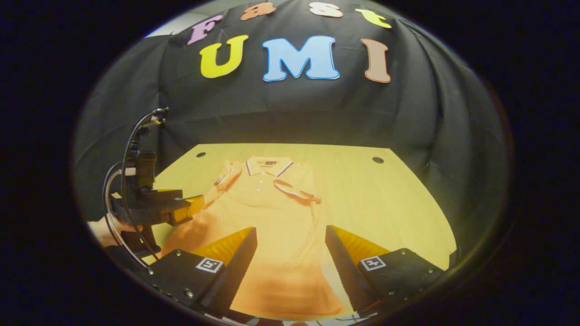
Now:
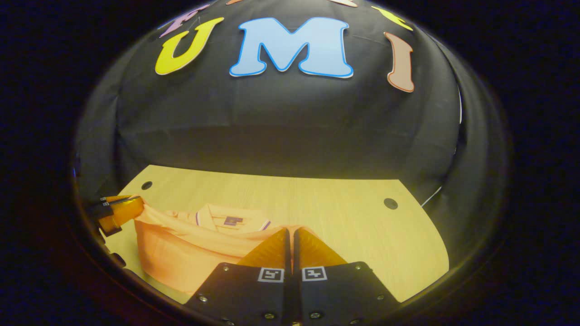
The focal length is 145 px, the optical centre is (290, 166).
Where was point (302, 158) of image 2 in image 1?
[313, 130]
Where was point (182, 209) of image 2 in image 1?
[235, 160]
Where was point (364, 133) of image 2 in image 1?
[353, 113]
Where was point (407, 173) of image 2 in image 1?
[396, 143]
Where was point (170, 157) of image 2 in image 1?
[219, 135]
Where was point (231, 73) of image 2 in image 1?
[264, 79]
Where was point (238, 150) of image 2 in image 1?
[271, 127]
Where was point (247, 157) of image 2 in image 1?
[277, 131]
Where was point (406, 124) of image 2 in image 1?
[387, 105]
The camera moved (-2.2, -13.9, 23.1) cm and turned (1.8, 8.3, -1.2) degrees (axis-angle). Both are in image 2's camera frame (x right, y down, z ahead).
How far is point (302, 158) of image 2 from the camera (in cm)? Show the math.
Match in image 1: (313, 130)
Lens distortion: too large to triangulate
Estimated depth ≈ 43.8 cm
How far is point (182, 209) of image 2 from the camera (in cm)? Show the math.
Match in image 1: (235, 160)
Lens distortion: too large to triangulate
Estimated depth ≈ 27.4 cm
